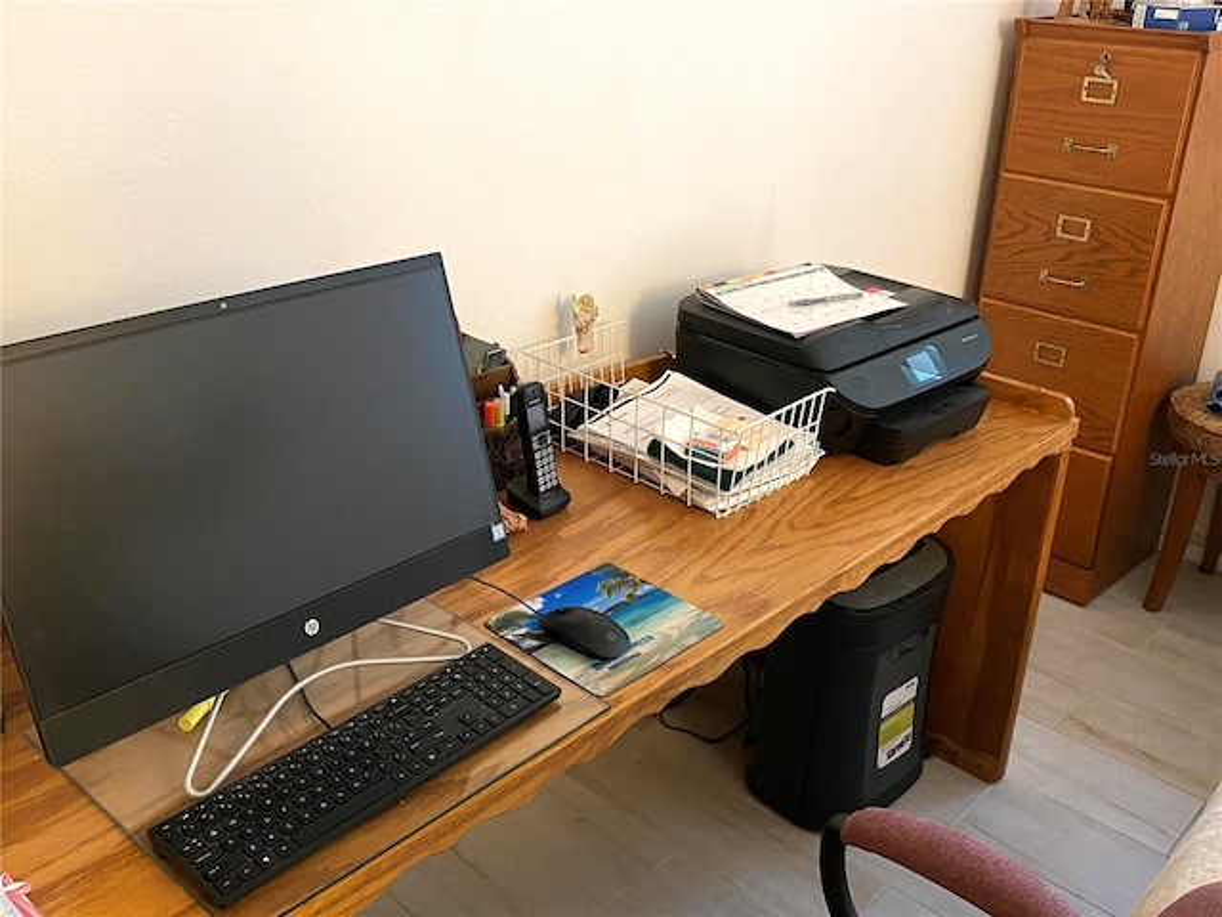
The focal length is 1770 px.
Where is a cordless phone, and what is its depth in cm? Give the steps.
Location: (535, 457)
Edges: (529, 383), (541, 518)
Size in pixels = sqrt((541 - 529)**2 + (518 - 383)**2) = 136 px
Physical size ~ 16.6 cm
Distance from the camera = focal length * physical size / size in pixels = 1770 * 16.6 / 136 = 216.0 cm
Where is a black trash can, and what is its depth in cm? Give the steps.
Location: (850, 694)
Edges: (789, 816), (930, 537)
Size in pixels = sqrt((930 - 789)**2 + (816 - 537)**2) = 313 px
Physical size ~ 45.0 cm
Distance from the camera = focal length * physical size / size in pixels = 1770 * 45.0 / 313 = 254.5 cm
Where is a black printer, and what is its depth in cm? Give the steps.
Location: (860, 365)
Edges: (676, 350), (986, 388)
Size in pixels = sqrt((986 - 676)**2 + (388 - 350)**2) = 312 px
Physical size ~ 41.7 cm
Distance from the camera = focal length * physical size / size in pixels = 1770 * 41.7 / 312 = 236.6 cm
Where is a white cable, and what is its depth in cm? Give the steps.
Location: (294, 690)
Edges: (184, 778), (463, 637)
Size in pixels = sqrt((463 - 184)**2 + (778 - 637)**2) = 313 px
Physical size ~ 31.3 cm
Distance from the camera = focal length * physical size / size in pixels = 1770 * 31.3 / 313 = 177.0 cm
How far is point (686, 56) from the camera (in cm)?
244.8
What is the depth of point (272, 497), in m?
1.79
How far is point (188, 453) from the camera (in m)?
1.73
